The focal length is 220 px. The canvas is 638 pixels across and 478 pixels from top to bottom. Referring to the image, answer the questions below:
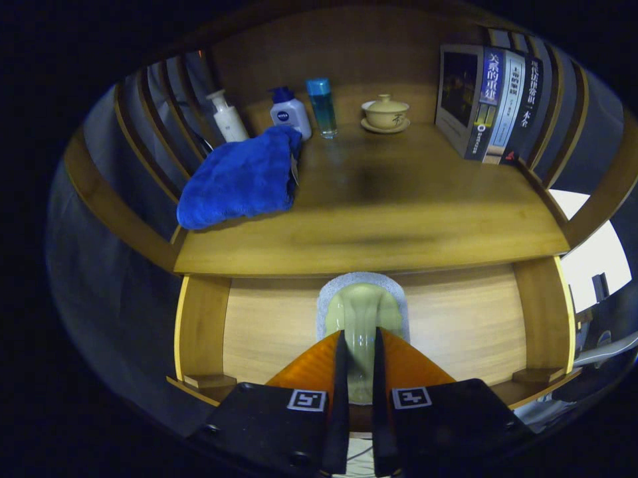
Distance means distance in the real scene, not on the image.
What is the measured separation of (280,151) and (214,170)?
10.2 cm

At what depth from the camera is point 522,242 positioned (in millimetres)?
161

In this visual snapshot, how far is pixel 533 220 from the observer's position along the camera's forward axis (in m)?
0.17

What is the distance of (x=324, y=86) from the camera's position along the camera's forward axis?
258 mm

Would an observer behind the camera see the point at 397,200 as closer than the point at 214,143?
Yes

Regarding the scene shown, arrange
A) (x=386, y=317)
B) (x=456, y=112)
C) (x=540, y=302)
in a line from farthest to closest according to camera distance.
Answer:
(x=456, y=112), (x=540, y=302), (x=386, y=317)

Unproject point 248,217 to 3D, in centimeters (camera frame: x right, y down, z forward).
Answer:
(-9.3, -3.2, 27.4)

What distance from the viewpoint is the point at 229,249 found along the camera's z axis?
0.25 metres

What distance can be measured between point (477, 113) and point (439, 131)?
6.01 inches

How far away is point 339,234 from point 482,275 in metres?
0.24

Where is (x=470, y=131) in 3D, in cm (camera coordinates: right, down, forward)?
(19.9, -18.0, 21.1)

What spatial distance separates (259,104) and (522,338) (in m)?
0.67

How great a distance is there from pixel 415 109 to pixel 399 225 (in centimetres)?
32.2

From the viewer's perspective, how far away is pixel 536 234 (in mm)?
159

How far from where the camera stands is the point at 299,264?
0.22 m

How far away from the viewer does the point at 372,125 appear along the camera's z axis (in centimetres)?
32.6

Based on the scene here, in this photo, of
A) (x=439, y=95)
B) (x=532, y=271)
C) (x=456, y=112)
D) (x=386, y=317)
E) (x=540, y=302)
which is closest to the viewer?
(x=386, y=317)

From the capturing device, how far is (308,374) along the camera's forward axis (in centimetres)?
7.7

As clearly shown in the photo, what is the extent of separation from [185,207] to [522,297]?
20.08 inches

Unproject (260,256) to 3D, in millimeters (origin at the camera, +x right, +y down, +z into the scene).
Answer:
(-64, 21, 233)

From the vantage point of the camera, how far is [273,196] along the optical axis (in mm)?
232

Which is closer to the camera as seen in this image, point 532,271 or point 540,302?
point 540,302

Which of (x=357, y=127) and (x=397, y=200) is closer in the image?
(x=397, y=200)
